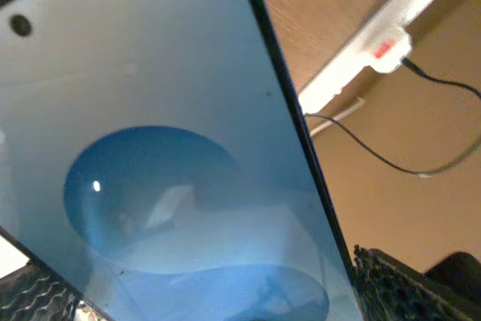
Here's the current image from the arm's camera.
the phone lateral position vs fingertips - 0.02 meters to the left
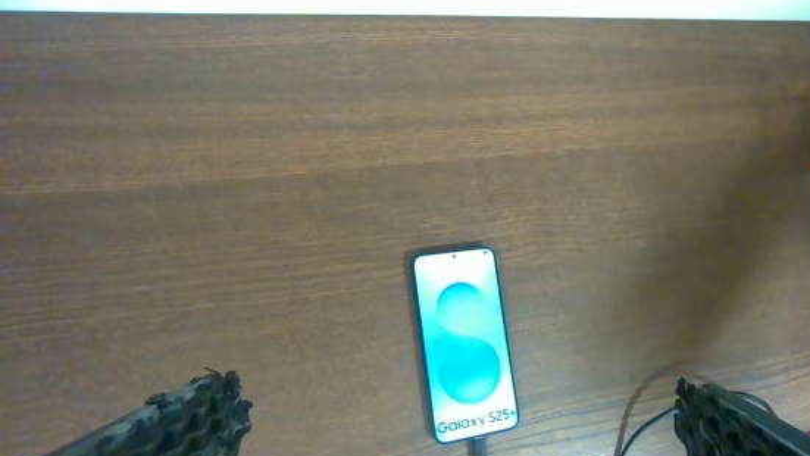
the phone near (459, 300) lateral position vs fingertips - 0.01 meters to the left
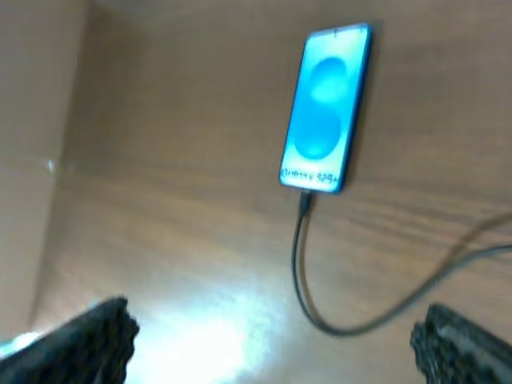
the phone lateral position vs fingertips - 0.04 meters to the right
